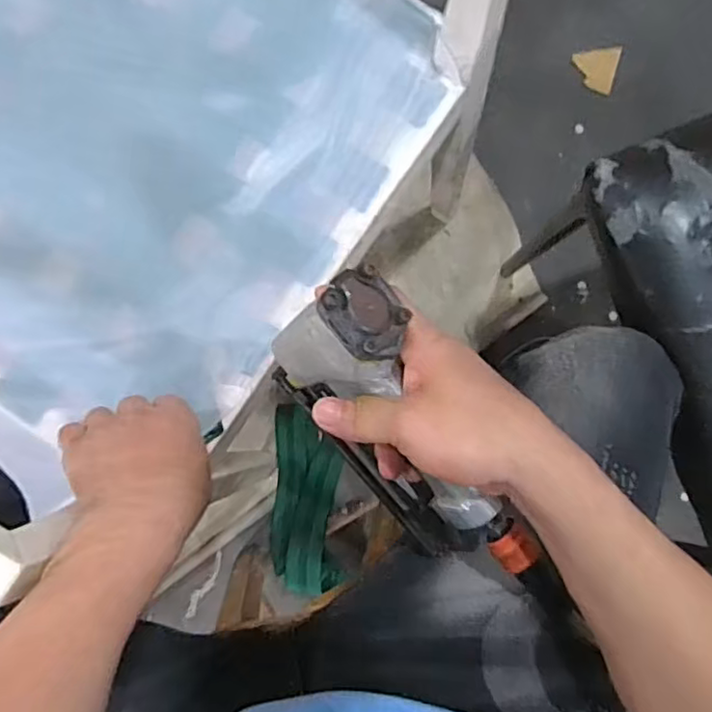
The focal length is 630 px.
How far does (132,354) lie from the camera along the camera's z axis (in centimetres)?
59.4

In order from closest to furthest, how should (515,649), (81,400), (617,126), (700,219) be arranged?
(515,649)
(700,219)
(81,400)
(617,126)

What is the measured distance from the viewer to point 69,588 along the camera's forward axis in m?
0.376

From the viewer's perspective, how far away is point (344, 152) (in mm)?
583

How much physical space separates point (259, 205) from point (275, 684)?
394 millimetres

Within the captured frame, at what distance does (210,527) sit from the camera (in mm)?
988

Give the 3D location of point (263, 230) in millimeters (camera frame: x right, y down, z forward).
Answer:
(-75, -108, 591)

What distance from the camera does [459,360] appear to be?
1.125 ft

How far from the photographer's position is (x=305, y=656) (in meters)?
0.459

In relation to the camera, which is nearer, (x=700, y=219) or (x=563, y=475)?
(x=563, y=475)

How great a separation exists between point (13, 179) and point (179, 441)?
1.011ft

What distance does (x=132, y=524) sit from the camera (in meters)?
0.414

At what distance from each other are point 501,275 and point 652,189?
0.450 m

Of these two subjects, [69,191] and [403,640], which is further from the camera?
[69,191]

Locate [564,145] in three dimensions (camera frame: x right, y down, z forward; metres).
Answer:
(0.349, -0.341, 1.016)

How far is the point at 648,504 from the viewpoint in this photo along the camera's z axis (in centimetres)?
46.6

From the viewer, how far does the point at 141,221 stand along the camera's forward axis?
605 millimetres

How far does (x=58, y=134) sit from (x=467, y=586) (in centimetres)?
51.8

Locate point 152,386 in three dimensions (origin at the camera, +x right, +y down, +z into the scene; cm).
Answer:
(-17.0, 3.0, 58.8)

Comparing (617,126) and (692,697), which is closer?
(692,697)

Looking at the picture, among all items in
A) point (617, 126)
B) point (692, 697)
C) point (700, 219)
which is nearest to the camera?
point (692, 697)

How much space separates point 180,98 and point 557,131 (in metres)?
0.659

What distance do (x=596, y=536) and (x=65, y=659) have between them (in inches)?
11.31
